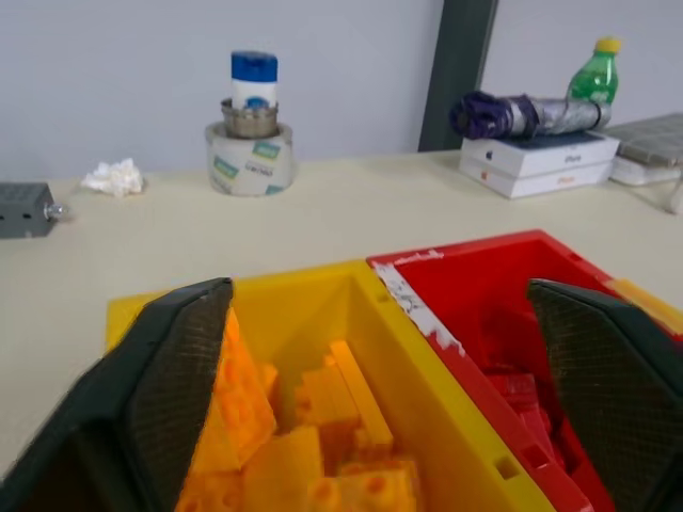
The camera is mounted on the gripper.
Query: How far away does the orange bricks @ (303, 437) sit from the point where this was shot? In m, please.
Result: Approx. 0.172 m.
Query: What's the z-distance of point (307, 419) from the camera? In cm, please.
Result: Approx. 19.0 cm.
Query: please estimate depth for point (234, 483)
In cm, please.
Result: Approx. 15.5 cm.
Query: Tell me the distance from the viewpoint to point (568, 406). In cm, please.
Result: Approx. 8.6 cm.
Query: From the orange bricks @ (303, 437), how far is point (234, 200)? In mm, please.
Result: Approx. 322 mm.
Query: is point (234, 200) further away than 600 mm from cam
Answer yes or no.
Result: No.
